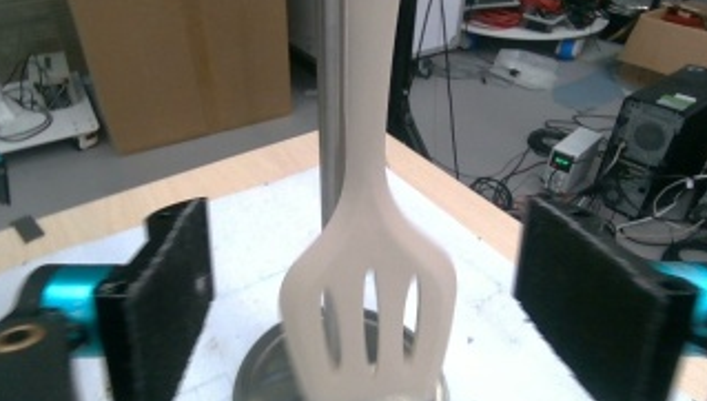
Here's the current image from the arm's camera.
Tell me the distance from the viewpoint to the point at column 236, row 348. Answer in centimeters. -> 35.9 cm
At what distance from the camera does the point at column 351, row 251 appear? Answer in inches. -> 6.7 in
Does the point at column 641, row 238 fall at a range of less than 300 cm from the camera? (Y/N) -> Y
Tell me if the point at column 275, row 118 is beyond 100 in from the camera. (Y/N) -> N
